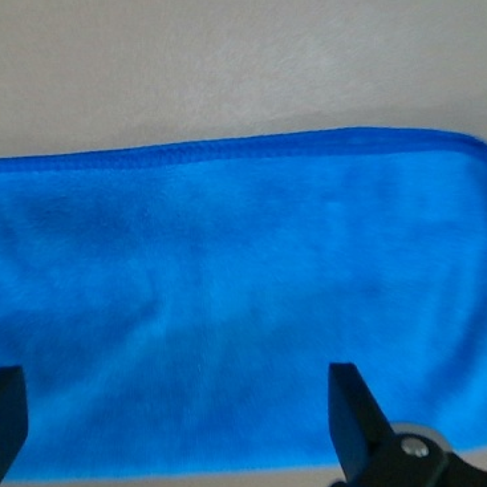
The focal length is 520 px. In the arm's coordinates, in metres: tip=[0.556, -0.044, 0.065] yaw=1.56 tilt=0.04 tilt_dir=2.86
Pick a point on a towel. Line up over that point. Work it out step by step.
Towel: pixel (169, 299)
Going straight down, the gripper lands at: (184, 313)
Offset right in the picture ~ -0.006 m
Offset up in the picture ~ 0.006 m
Picture right, in the arm's axes = (cos(yaw), sin(yaw)) = (cos(1.56), sin(1.56)) = (0.011, 1.000)
Picture up, in the arm's axes = (-sin(yaw), cos(yaw)) = (-1.000, 0.011)
Move = offset right * picture right + offset up * picture up = -0.006 * (0.011, 1.000) + 0.006 * (-1.000, 0.011) = (-0.006, -0.006) m
Target = tip + move = (0.556, -0.044) + (-0.006, -0.006) = (0.550, -0.050) m
Distance to move = sqrt((-0.006)**2 + (-0.006)**2) = 0.008 m
Lined up before moving (within 0.02 m)? 0.008 < 0.02, so yes
